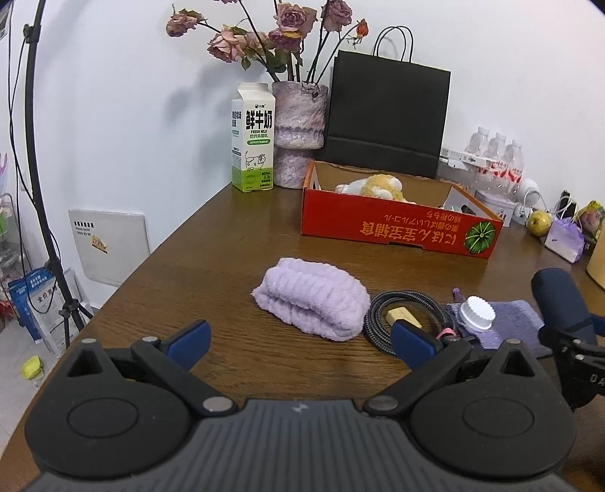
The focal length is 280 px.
width across the fluffy lilac cloth at x=318, y=298: 0.060 m
shallower of the fluffy lilac cloth at x=318, y=298 and the red cardboard box: the fluffy lilac cloth
the fluffy lilac cloth at x=318, y=298 major axis length: 0.093 m
